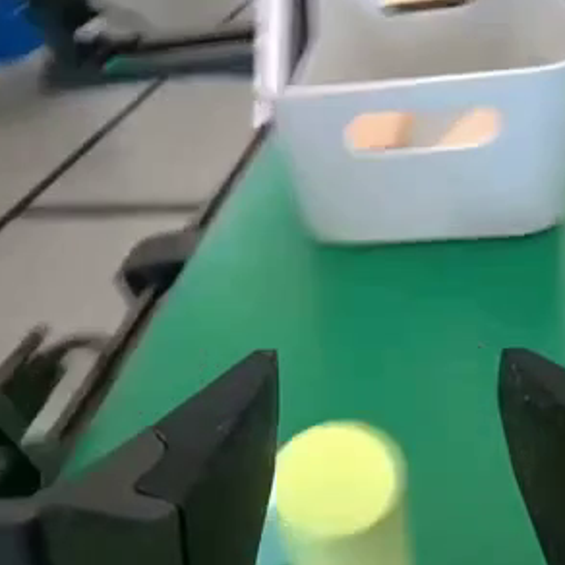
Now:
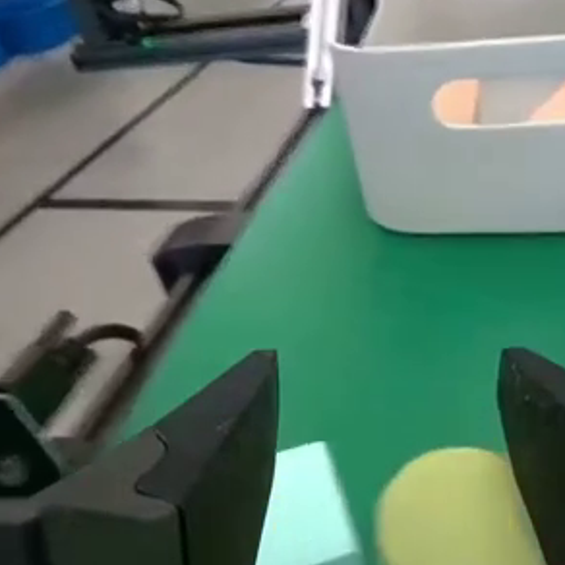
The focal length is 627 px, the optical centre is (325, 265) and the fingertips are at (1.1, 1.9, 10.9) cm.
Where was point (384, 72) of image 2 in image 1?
[309, 109]
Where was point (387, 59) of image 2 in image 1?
[311, 98]
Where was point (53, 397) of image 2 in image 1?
[30, 407]
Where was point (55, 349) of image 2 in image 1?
[26, 363]
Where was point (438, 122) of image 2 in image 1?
[357, 150]
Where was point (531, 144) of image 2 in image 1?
[435, 166]
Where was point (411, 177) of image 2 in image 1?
[339, 195]
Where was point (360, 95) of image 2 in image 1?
[291, 128]
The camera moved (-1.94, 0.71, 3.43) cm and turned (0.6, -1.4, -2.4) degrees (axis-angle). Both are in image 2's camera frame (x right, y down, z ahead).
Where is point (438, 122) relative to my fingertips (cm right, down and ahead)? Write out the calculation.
In image 1: (357, 150)
Lens distortion: small
Corrected for the turn = (357, 150) rotated by (-0.6, 1.4, 2.4) degrees = (377, 158)
Parallax in x = 377 - 438 = -61 px
Pixels from centre = 377 - 325 = 52 px
Depth = (focal length · move right - pixels from centre · move ahead) / parallax = (627 · (-1.94) - 52 · 3.43) / (-61) = (-1216.38 - 178.36) / (-61) = -1394.74 / (-61) = 22.9 cm
Right of the camera = (x - centre x) · depth / focal length = (438 - 325) · 22.9 / 627 = 4.1 cm
Down from the camera = (y - centre y) · depth / focal length = (122 - 265) · 22.9 / 627 = -5.2 cm
Offset = (right, down, depth) - fingertips = (4.1, -5.2, 22.9) - (1.1, 1.9, 10.9) = (3.0, -7.1, 12.0) cm
Would closing now pinch that exact spot? no
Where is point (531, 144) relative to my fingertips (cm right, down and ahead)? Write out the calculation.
In image 1: (435, 166)
Lens distortion: small
Corrected for the turn = (435, 166) rotated by (-0.6, 1.4, 2.4) degrees = (455, 177)
Parallax in x = 455 - 531 = -76 px
Pixels from centre = 455 - 325 = 130 px
Depth = (focal length · move right - pixels from centre · move ahead) / parallax = (627 · (-1.94) - 130 · 3.43) / (-76) = (-1216.38 - 445.9) / (-76) = -1662.28 / (-76) = 21.9 cm
Right of the camera = (x - centre x) · depth / focal length = (531 - 325) · 21.9 / 627 = 7.2 cm
Down from the camera = (y - centre y) · depth / focal length = (144 - 265) · 21.9 / 627 = -4.2 cm
Offset = (right, down, depth) - fingertips = (7.2, -4.2, 21.9) - (1.1, 1.9, 10.9) = (6.1, -6.1, 11.0) cm
Would closing now pinch that exact spot? no
